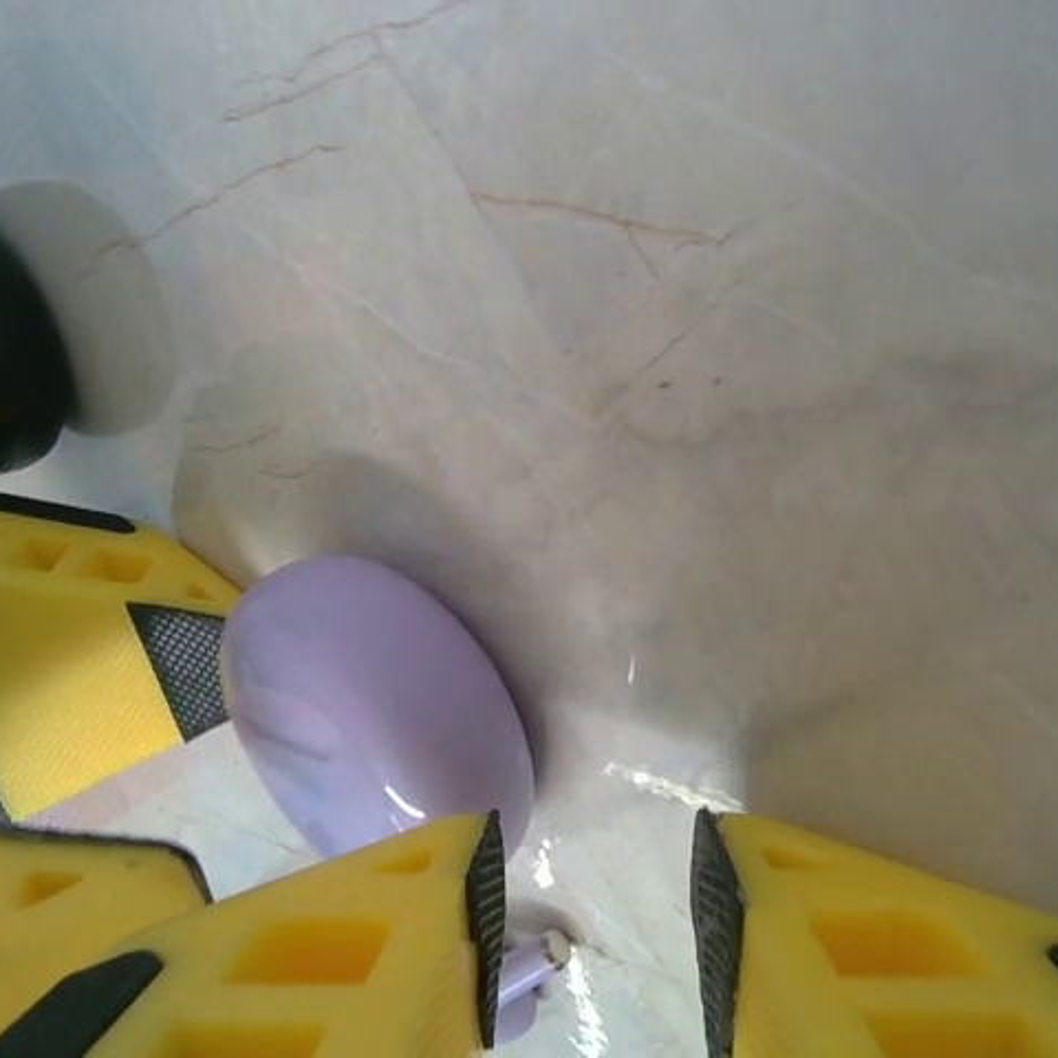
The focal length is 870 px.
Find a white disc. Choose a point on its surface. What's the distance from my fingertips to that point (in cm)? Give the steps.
Where the fingertips would meet: at (596, 858), depth ≈ 9.3 cm
White disc: at (109, 298), depth ≈ 13.6 cm
Ahead = object depth - fingertip depth = 13.6 - 9.3 = 4.3 cm
Right of the fingertips ≈ -7.6 cm
Down from the fingertips ≈ -7.2 cm
Straight-line distance = √(ahead² + right² + down²) = √(4.3² + (-7.6)² + (-7.2)²) = 11.3 cm
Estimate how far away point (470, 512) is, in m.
0.101
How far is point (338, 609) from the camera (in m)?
0.104
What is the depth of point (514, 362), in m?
0.087
